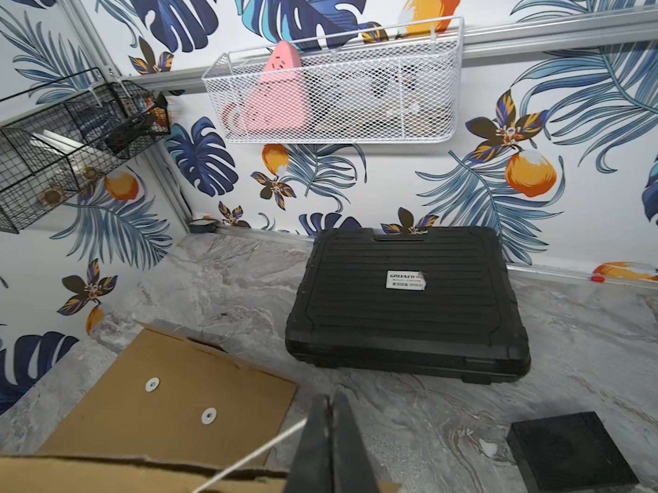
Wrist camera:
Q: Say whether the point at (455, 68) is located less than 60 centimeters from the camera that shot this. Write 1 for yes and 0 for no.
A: 1
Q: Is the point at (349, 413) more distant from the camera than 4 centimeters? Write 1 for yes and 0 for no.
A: 1
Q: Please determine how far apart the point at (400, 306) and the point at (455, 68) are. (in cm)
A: about 33.8 centimeters
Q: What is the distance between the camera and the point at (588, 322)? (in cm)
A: about 53.2 centimeters
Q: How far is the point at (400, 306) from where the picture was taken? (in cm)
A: about 52.6 centimeters
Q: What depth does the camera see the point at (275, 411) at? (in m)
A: about 0.511 meters
